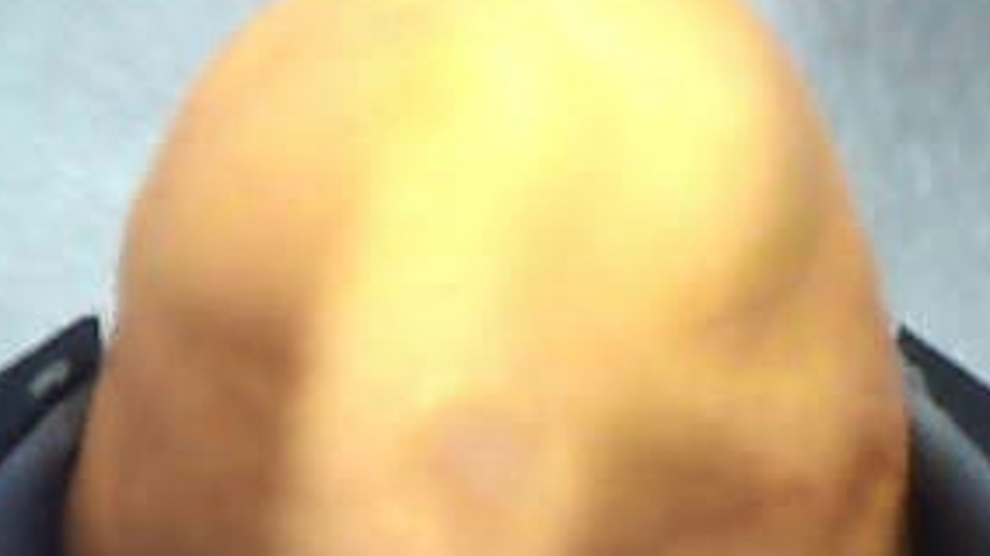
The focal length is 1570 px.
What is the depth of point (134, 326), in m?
0.103
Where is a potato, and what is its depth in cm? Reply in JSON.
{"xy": [491, 410], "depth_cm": 8.7}
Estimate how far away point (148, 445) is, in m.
0.096
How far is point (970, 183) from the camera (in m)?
0.266
